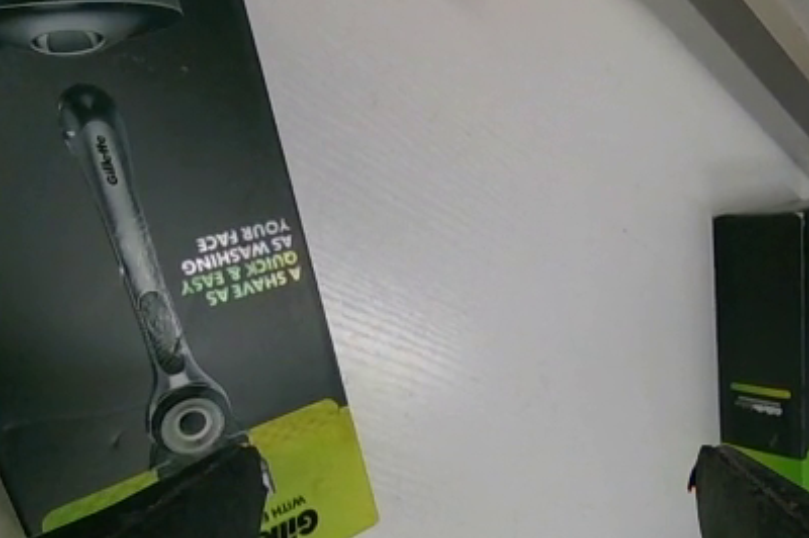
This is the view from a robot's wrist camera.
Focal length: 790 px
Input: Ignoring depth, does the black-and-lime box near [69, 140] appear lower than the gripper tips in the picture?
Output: no
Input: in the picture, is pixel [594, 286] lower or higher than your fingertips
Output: higher
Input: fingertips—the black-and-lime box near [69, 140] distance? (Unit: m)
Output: 0.132
